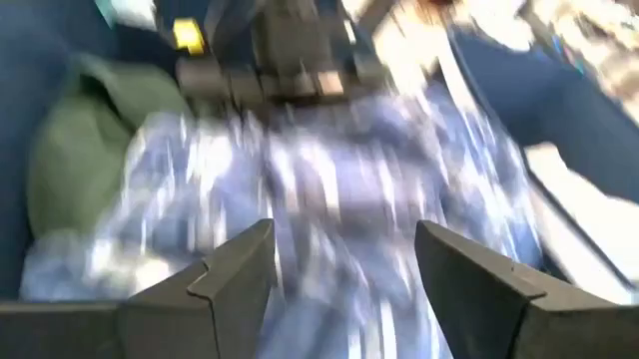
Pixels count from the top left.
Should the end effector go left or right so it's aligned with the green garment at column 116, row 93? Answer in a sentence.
To reach the green garment at column 116, row 93, the hand has to go left.
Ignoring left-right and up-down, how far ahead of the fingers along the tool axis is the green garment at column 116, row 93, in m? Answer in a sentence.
Ignoring sideways offset, the green garment at column 116, row 93 is ahead of the fingertips along the gripper's axis by 0.153 m.
